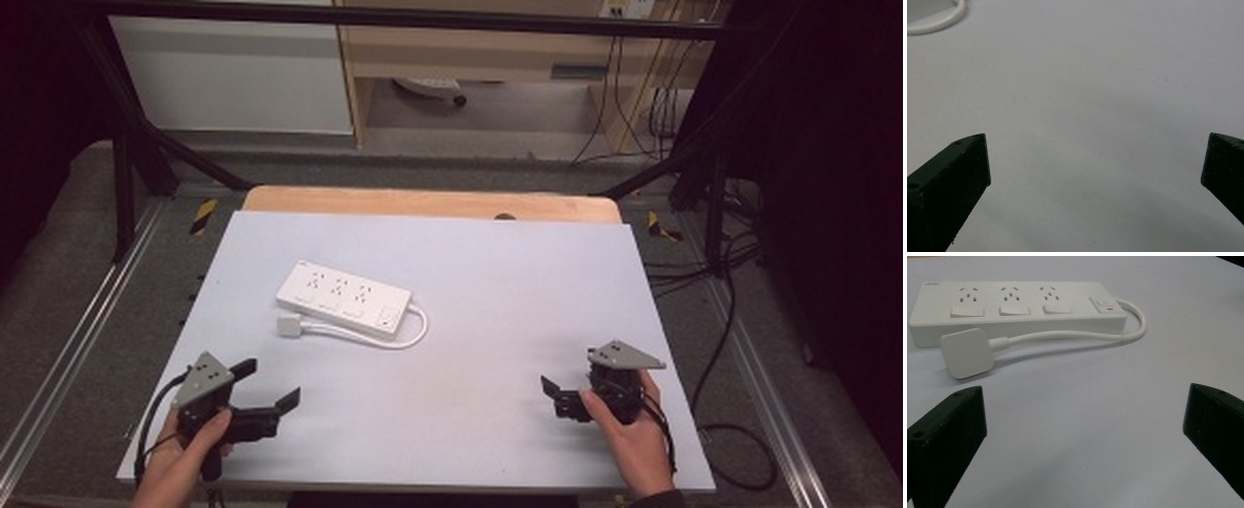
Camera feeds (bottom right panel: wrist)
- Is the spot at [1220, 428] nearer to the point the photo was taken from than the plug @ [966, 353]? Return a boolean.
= True
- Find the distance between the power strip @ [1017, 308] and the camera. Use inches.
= 8.9
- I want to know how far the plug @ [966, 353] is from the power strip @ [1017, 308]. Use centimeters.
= 7.8
